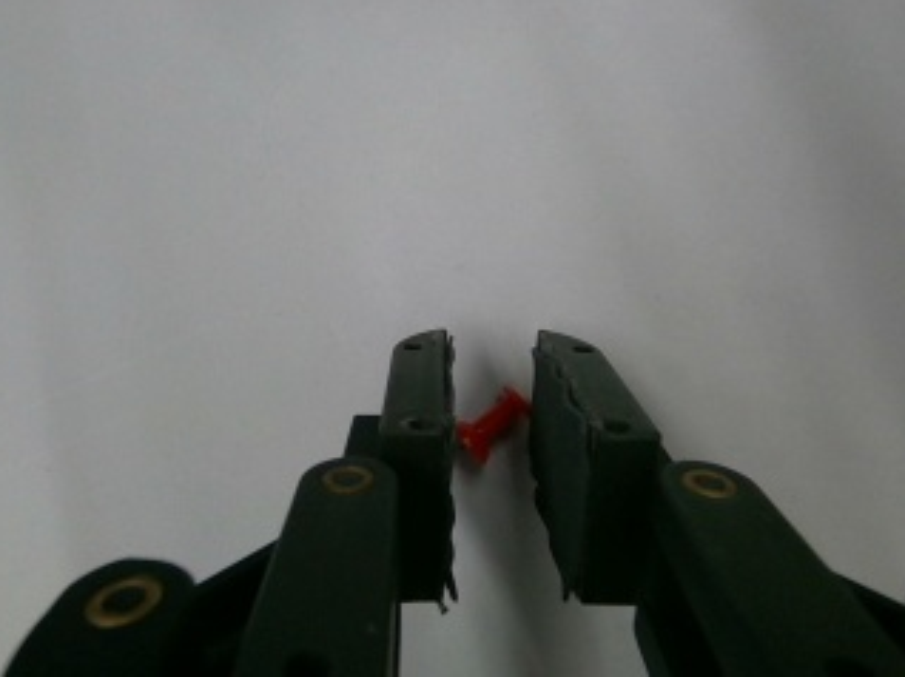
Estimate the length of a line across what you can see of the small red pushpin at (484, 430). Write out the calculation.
True span ≈ 1.3 cm
Edges: (465, 450), (519, 396)
Span in pixels = sqrt((519 - 465)^2 + (450 - 396)^2) = 76 px
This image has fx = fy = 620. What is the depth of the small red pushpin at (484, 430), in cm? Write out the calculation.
Depth = focal length * true span / span in pixels = 620 * 1.3 / 76 = 10.6 cm
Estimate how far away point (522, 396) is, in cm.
10.4
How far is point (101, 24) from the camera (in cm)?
14.6
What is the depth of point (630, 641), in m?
0.102
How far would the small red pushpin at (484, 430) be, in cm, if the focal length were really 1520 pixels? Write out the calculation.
Depth = focal length * true span / span in pixels = 1520 * 1.3 / 76 = 26.0 cm
